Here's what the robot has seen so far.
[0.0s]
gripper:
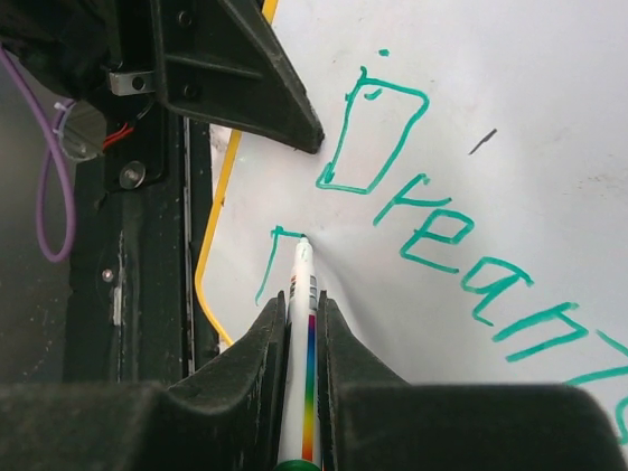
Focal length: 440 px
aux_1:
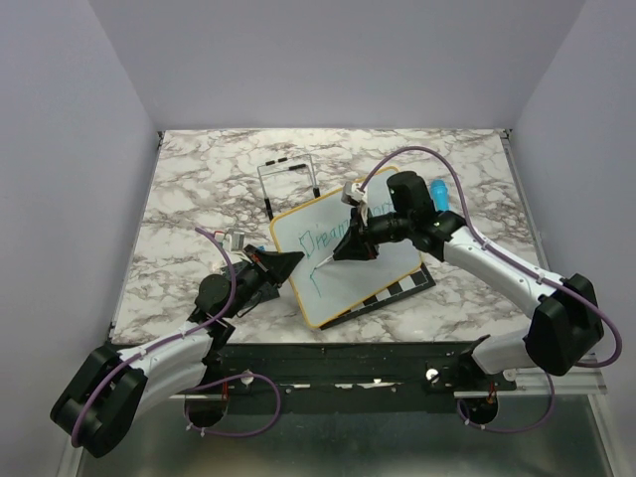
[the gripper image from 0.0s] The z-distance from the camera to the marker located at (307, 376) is 108 mm.
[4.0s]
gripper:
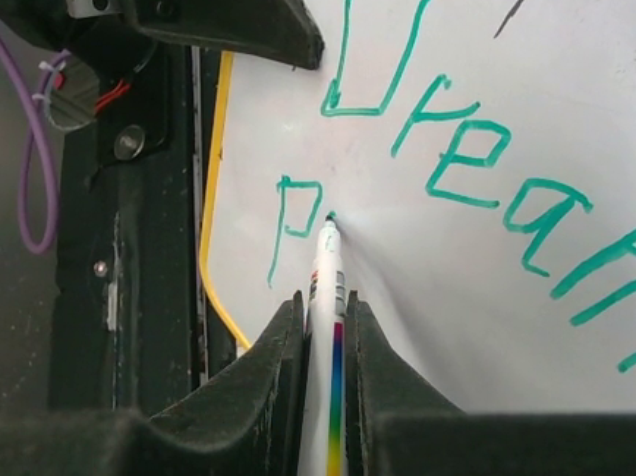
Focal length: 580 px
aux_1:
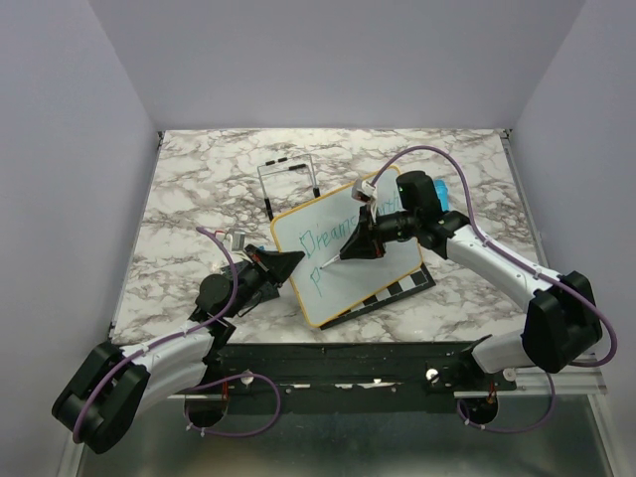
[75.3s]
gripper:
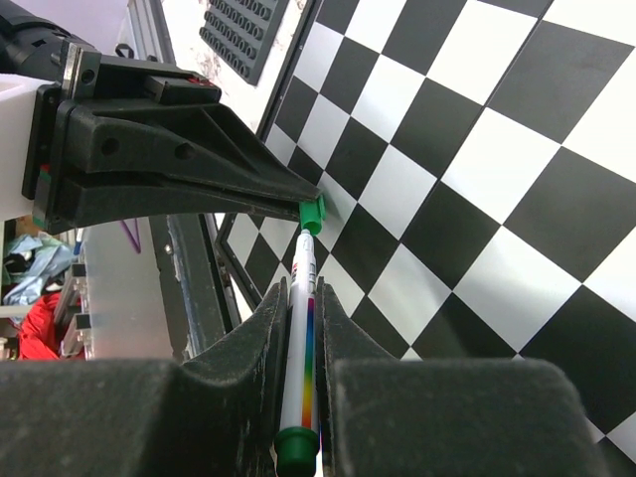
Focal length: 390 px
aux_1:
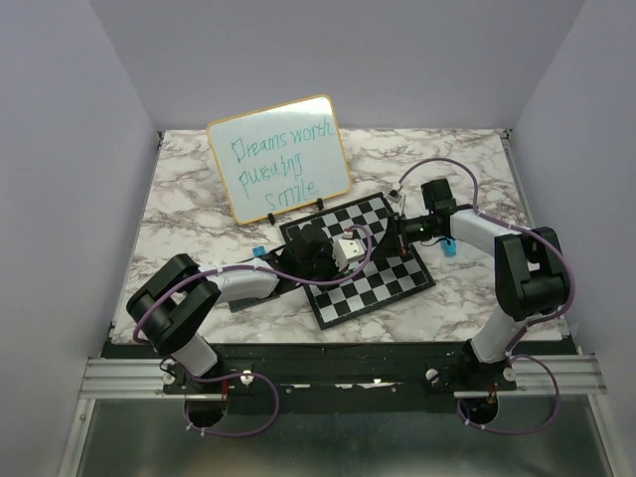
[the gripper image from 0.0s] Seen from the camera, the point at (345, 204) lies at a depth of 184 mm.
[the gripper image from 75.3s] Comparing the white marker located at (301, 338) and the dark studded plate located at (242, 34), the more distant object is the dark studded plate.
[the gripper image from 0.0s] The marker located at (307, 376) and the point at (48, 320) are 408 mm apart.
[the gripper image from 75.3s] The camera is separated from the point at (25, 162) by 155 mm.
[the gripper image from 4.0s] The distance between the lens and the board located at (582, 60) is 117 mm.
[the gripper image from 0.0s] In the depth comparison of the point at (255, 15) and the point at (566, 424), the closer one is the point at (566, 424).
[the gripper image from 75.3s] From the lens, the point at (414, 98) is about 190 mm away.
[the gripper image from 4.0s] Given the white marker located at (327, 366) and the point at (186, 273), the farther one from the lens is the point at (186, 273).
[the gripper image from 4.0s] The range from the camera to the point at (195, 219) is 426 mm.
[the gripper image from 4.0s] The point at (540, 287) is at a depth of 146 mm.
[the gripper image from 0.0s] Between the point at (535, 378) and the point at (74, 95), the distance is 413 mm.
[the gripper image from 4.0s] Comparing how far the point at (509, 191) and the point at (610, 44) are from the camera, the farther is the point at (509, 191).
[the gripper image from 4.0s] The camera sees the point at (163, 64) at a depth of 464 mm.
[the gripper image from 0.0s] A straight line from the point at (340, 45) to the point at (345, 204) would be 61 mm long.
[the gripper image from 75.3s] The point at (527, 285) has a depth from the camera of 148 mm.
